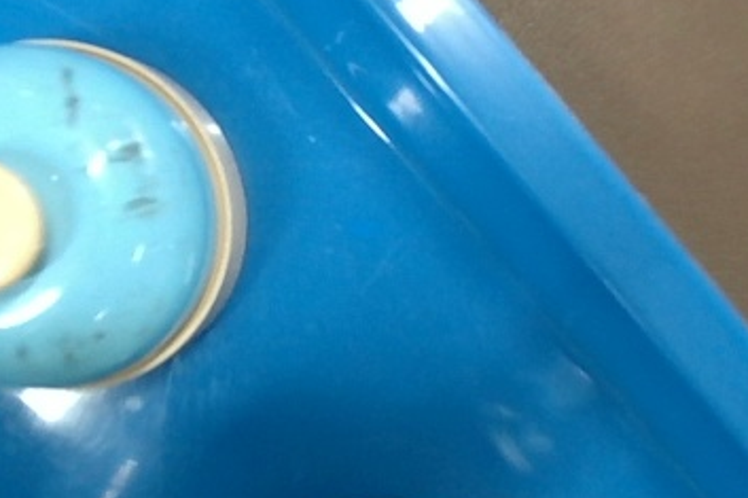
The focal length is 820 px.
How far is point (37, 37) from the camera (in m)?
0.16
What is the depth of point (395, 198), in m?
0.17
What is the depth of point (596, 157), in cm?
13.7
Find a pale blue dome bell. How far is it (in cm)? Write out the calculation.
Position in the image: (47, 196)
Edge pixels: (46, 41), (46, 386)
Span in pixels = 386 - 41 = 345 px
Physical span ≈ 5.6 cm
Distance = focal length * physical span / span in pixels = 820 * 5.6 / 345 = 13.3 cm
